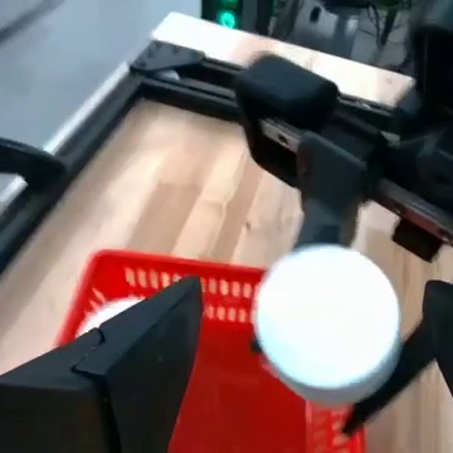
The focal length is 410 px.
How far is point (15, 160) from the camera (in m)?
0.287
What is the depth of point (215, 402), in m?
0.242
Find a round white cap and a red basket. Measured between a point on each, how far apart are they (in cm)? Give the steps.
Round white cap: pixel (327, 307), depth ≈ 10.1 cm
Red basket: pixel (242, 414), depth ≈ 24.0 cm
Difference in the image plane ≈ 9.6 cm
Depth difference = 24.0 - 10.1 = 13.9 cm
Distance = √(difference in the image plane² + depth difference²) = √(9.6² + 13.9²) = 16.9 cm
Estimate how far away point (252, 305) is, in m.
0.255
